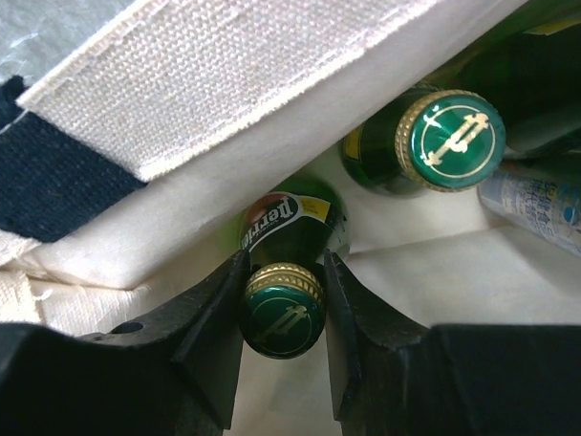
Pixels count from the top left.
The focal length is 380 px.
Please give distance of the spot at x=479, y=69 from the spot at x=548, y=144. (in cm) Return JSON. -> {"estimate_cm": 5.3}
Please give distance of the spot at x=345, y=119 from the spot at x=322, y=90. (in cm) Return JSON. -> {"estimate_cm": 1.5}
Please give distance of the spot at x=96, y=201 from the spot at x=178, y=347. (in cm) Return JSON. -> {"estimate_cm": 3.6}
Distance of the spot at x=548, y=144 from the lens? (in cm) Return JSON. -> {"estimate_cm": 17.4}
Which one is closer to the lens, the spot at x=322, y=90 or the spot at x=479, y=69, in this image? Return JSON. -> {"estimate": "spot at x=322, y=90"}
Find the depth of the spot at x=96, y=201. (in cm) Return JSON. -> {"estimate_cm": 7.9}
